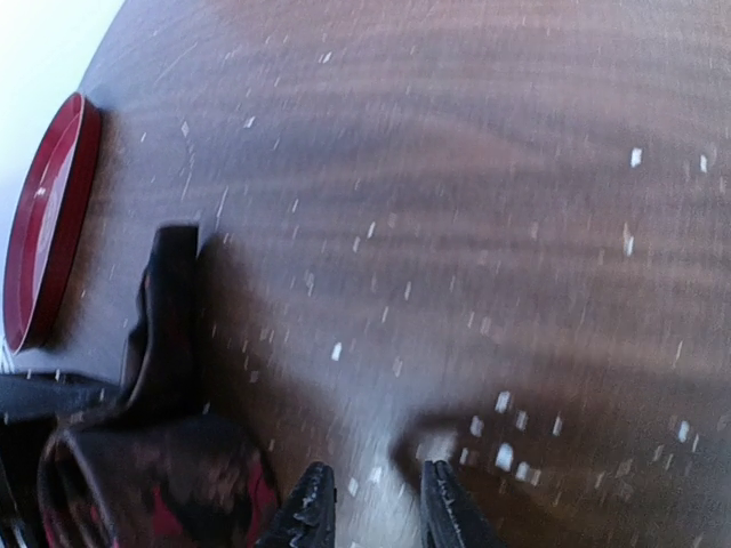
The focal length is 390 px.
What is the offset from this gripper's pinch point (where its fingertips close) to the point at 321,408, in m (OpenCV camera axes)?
(-0.018, -0.009, 0.031)

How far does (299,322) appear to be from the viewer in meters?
0.133

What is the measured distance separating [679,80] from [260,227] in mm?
161

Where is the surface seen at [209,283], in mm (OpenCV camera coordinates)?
(-71, 5, 162)

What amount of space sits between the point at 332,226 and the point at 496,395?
0.253ft

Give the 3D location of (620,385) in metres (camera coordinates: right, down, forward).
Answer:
(0.064, 0.029, 0.082)

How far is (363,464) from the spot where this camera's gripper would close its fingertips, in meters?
0.021

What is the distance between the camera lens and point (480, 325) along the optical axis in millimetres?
104

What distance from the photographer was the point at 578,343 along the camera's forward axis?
90mm

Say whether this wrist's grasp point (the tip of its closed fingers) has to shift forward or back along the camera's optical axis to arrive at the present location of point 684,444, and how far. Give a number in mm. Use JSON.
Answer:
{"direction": "back", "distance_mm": 22}

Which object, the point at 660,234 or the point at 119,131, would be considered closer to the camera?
the point at 660,234

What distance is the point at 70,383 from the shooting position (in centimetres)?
14.9

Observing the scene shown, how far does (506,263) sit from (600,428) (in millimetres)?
52

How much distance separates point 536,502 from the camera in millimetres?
86

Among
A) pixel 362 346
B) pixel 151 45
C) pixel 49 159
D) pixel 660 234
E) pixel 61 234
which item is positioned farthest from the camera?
pixel 49 159

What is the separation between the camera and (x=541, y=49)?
10.8 centimetres

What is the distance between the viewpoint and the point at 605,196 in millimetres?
92

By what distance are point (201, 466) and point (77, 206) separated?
0.267 meters

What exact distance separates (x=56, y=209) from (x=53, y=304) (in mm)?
130

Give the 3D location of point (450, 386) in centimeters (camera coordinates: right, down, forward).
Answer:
(2.2, 3.2, 10.4)

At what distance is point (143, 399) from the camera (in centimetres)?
11.7

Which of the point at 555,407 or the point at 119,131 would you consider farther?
the point at 119,131

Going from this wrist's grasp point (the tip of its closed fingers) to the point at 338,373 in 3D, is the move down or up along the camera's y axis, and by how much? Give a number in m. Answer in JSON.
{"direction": "up", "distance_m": 0.022}

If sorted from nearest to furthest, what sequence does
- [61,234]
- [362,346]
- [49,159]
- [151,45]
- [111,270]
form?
1. [362,346]
2. [111,270]
3. [61,234]
4. [151,45]
5. [49,159]

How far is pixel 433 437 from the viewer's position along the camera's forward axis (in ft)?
0.340

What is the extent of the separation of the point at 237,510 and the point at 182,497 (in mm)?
21

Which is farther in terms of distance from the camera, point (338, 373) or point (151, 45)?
point (151, 45)
